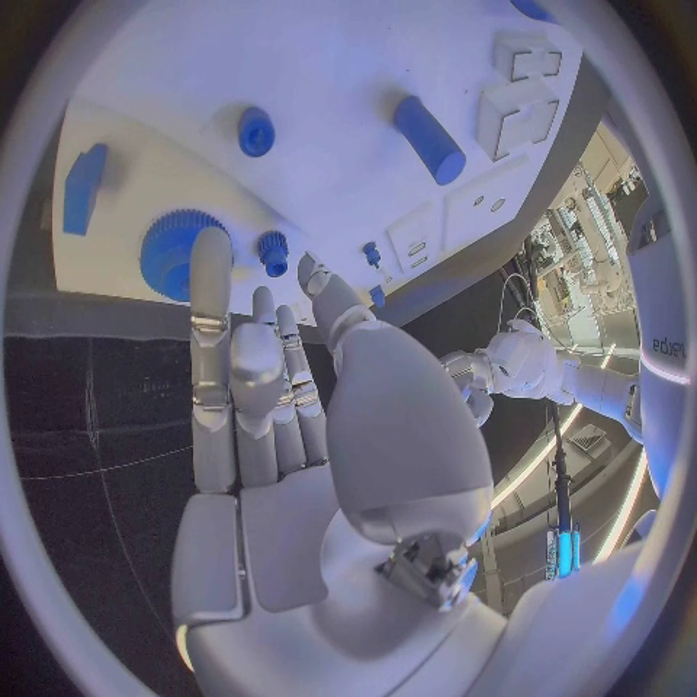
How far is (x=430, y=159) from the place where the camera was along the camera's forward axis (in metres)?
0.063

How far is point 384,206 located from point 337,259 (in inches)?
2.49

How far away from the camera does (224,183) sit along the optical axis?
77mm

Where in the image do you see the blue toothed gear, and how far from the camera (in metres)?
(177,250), 0.081 metres

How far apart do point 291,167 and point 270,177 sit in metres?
0.011

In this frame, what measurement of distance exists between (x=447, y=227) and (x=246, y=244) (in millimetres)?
211

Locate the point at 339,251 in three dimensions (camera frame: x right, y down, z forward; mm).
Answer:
(-3, -74, 178)

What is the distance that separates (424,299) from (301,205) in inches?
18.51

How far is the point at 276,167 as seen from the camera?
0.075 meters

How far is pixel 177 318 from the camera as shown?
0.497 feet

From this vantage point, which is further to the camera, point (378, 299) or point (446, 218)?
point (378, 299)

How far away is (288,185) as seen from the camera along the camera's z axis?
0.086 meters

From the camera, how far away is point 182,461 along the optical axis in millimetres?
499

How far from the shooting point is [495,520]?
184.9 cm

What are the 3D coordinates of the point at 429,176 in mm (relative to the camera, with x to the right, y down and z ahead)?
(70, -111, 125)

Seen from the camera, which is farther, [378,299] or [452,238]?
[378,299]

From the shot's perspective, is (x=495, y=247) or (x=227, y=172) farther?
(x=495, y=247)

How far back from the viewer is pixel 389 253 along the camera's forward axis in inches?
8.55
